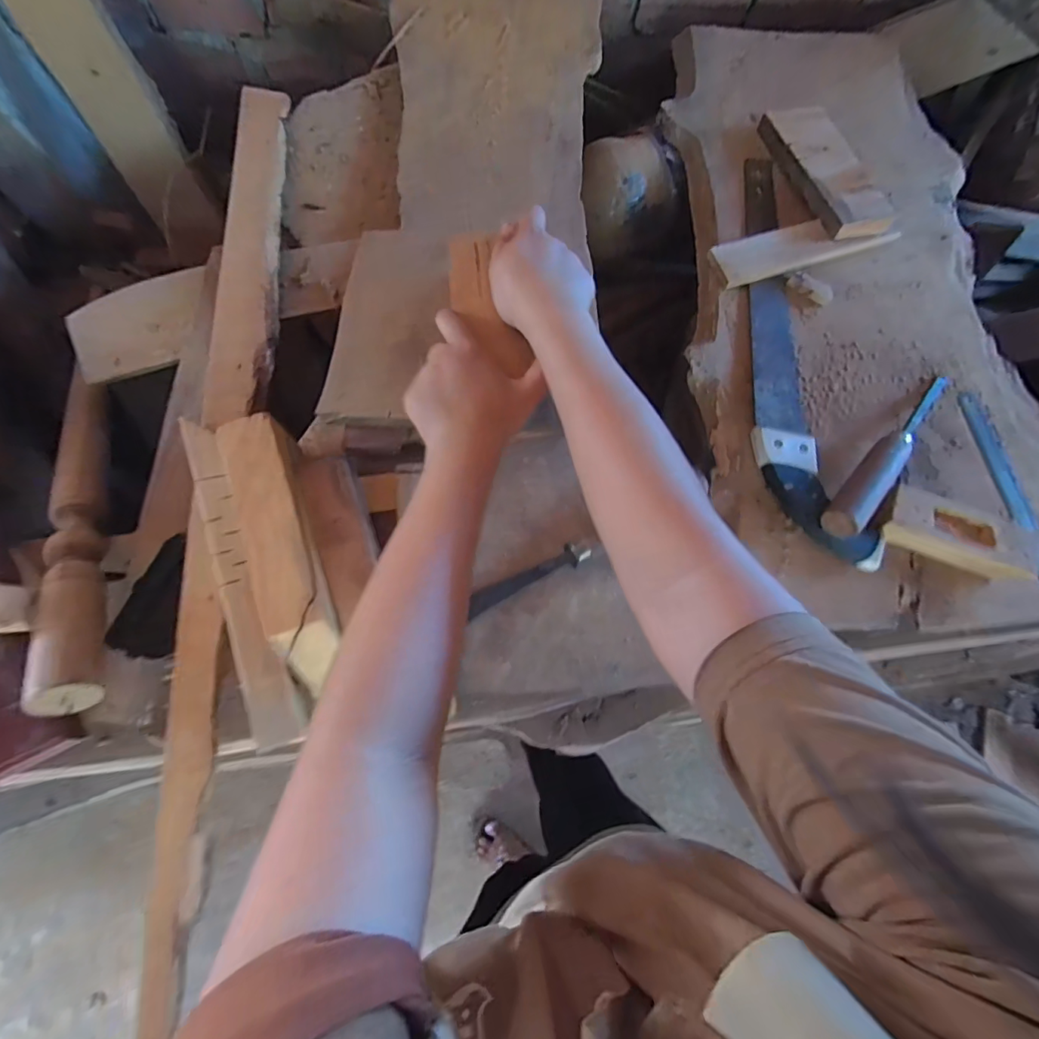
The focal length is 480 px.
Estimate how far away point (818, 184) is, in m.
0.562
